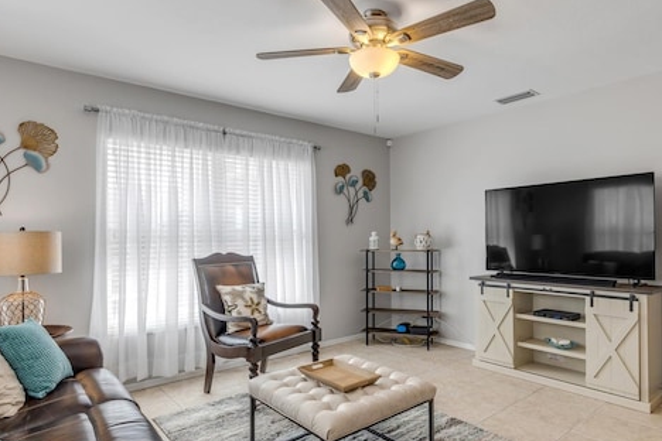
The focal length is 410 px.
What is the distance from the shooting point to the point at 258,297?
11.7 feet

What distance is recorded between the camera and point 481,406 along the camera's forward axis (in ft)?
9.66

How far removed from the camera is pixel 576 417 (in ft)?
8.94

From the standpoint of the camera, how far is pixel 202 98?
3.89 meters

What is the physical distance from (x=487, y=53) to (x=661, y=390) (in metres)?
2.88

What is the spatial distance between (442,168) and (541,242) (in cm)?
155

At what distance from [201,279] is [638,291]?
3419 millimetres

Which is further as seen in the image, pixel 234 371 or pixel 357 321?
pixel 357 321

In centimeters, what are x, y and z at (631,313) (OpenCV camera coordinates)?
(221, 69, 289)

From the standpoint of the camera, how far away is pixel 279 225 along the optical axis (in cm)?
431

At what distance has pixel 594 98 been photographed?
3.59 m

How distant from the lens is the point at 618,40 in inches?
107

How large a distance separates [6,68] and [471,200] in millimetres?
4236

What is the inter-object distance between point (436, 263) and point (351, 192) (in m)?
1.35

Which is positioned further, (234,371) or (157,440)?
(234,371)

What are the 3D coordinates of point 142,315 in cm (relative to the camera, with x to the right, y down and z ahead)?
(-157, 80, 341)

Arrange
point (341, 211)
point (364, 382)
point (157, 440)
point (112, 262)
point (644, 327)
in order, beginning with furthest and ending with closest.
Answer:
point (341, 211)
point (112, 262)
point (644, 327)
point (364, 382)
point (157, 440)

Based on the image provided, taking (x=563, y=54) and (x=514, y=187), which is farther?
(x=514, y=187)

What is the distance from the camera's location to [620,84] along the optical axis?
344cm

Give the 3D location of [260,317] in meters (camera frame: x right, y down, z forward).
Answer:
(-0.61, 0.85, 3.52)

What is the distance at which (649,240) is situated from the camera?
9.82 ft

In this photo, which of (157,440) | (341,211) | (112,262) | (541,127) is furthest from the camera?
(341,211)

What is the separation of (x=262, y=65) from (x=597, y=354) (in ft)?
11.2
